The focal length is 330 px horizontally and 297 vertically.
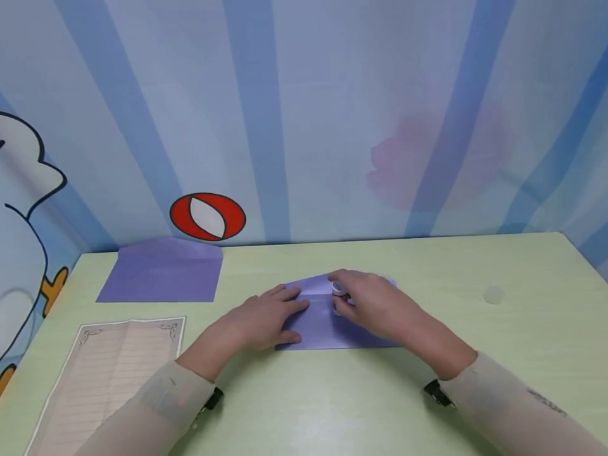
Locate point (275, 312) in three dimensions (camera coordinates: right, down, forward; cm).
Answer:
(-4.2, 13.7, 47.8)

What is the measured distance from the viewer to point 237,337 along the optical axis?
1.388 feet

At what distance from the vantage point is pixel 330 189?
586mm

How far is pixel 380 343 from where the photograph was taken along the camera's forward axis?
20.81 inches

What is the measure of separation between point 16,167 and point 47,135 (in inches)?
3.96

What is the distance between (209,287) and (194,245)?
10.4cm

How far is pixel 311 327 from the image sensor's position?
550 mm

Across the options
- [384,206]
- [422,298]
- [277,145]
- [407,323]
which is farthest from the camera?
[384,206]

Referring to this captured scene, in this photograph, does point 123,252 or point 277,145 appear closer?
point 277,145

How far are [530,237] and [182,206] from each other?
2.321ft

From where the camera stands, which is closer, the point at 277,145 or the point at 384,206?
the point at 277,145

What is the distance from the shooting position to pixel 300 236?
681 millimetres

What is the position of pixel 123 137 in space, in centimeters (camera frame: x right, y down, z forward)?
(-26.9, -14.9, 47.6)

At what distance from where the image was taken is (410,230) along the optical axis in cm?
68.3

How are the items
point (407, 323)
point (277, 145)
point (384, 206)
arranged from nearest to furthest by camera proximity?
point (407, 323) → point (277, 145) → point (384, 206)

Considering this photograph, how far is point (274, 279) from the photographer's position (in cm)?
62.4

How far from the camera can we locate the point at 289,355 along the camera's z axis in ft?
1.665

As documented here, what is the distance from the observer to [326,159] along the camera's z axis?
536mm

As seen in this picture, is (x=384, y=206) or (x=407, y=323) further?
(x=384, y=206)

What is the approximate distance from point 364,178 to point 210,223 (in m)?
0.305

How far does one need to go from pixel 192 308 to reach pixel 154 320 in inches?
2.61

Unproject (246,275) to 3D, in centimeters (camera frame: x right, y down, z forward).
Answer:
(-11.2, 10.2, 63.1)

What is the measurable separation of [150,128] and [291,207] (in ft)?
0.897
